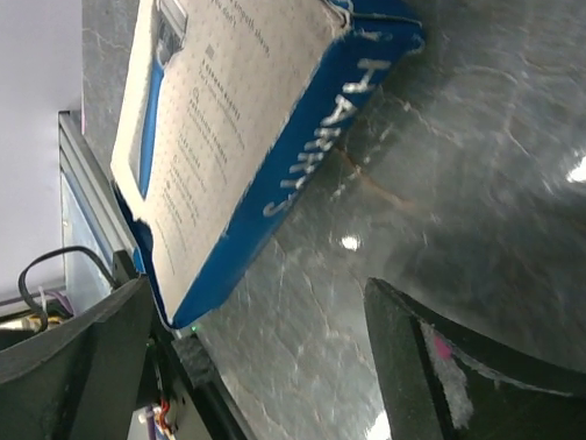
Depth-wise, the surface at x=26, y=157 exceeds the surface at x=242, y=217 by 34.4 centimeters.
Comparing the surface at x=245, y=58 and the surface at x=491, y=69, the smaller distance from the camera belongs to the surface at x=491, y=69.
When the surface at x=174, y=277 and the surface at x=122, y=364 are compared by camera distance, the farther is the surface at x=174, y=277.
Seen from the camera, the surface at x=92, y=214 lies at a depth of 46.7 centimeters.
